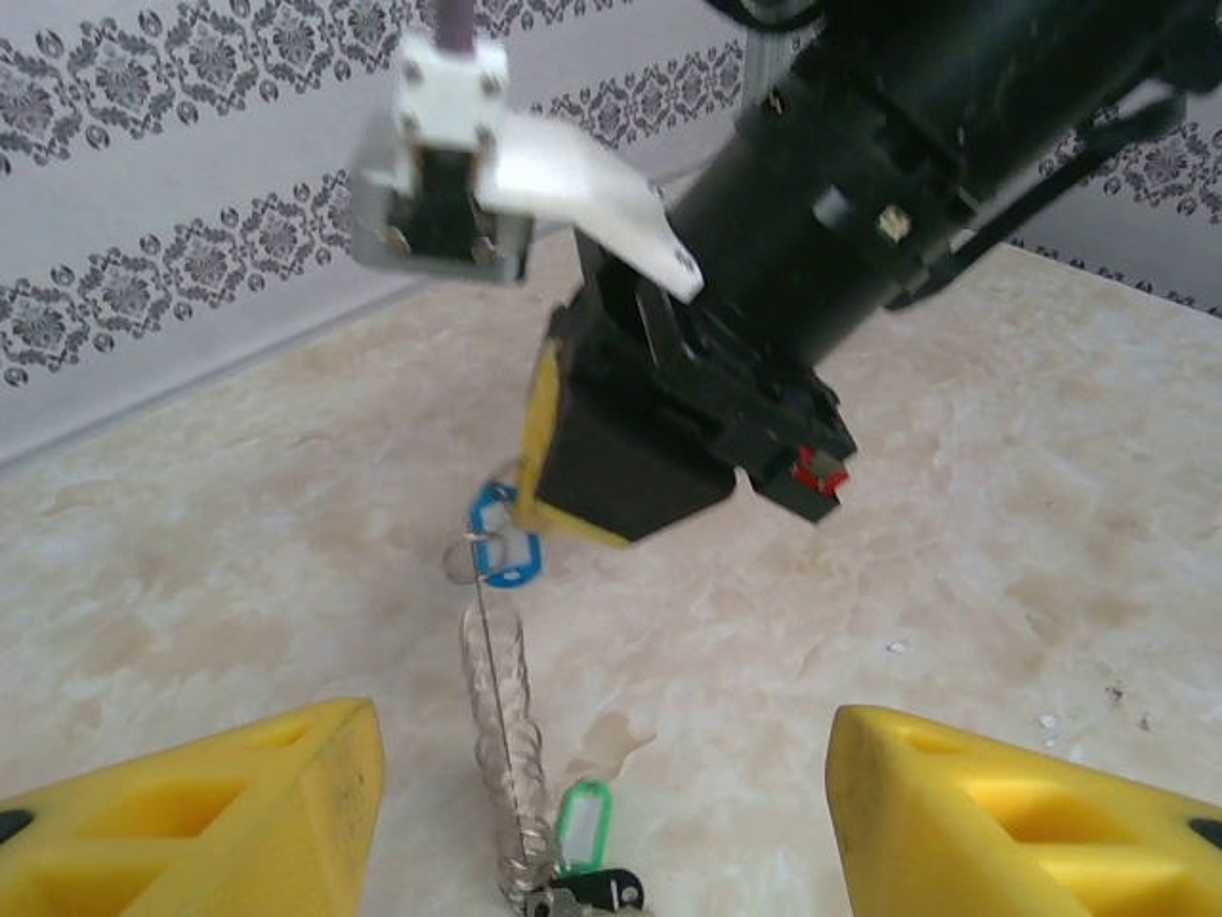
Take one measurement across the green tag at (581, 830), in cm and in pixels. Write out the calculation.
Real span ≈ 4.0 cm
Endpoints: (575, 874), (590, 780)
Span in the image = √((590 − 575)² + (874 − 780)²) = 95 px
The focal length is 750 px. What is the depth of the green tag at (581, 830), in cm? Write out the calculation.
Distance from the camera = focal length × real span ÷ span in the image = 750 × 4.0 ÷ 95 = 31.6 cm
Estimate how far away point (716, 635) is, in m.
0.400
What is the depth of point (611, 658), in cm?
39.4
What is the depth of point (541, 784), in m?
0.279
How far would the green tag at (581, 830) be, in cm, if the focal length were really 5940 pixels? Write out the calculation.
Distance from the camera = focal length × real span ÷ span in the image = 5940 × 4.0 ÷ 95 = 250.1 cm
